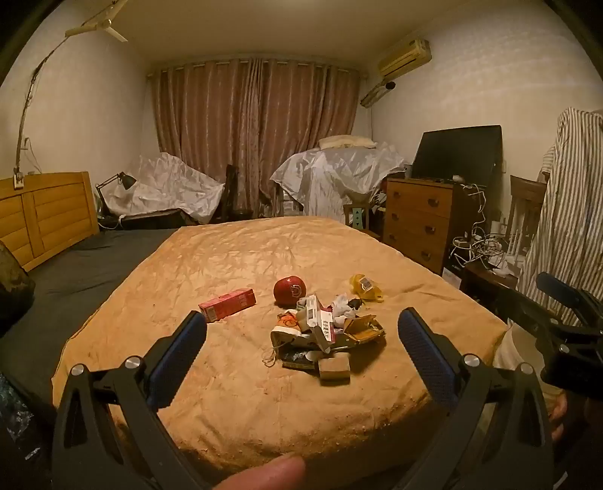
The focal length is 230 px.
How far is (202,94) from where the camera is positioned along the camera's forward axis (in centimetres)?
213.9

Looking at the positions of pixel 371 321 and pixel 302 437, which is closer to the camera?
pixel 302 437

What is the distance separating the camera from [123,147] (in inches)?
67.20

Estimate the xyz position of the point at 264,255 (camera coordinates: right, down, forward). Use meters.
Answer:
(-0.163, 0.029, 0.927)

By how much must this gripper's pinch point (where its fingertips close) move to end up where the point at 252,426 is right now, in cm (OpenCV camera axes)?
(-7.4, 21.7, 11.8)

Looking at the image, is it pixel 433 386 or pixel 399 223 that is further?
pixel 399 223

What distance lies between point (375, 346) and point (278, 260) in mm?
545

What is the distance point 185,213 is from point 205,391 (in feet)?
5.920

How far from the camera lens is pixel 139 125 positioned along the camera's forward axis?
1.974 m

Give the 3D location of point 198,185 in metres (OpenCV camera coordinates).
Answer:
(-1.117, -0.660, 2.193)

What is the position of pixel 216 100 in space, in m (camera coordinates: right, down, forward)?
(-1.058, -1.768, 2.213)

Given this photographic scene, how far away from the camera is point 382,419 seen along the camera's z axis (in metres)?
0.267

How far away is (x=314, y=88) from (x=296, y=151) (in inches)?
36.24

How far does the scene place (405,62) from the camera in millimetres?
1635

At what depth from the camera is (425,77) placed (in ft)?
5.203

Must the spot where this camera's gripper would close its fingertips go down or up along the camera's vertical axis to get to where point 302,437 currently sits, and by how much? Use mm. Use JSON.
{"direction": "down", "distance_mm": 227}

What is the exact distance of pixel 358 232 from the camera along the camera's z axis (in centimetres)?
121.2

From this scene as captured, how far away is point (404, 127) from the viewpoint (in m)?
2.084

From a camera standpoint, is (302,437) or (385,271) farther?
(385,271)

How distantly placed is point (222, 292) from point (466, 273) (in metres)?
1.174

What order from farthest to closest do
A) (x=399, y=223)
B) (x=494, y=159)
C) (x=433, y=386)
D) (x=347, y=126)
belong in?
(x=347, y=126) > (x=399, y=223) > (x=494, y=159) > (x=433, y=386)

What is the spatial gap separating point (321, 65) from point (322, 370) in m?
3.322

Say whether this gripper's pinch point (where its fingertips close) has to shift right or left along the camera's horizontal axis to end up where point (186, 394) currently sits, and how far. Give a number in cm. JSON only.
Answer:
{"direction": "left", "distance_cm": 19.3}

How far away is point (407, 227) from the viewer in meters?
1.666

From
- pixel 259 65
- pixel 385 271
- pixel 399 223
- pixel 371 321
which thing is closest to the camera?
pixel 371 321

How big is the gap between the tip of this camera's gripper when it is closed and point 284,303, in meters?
0.427

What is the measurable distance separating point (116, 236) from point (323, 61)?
3091 mm
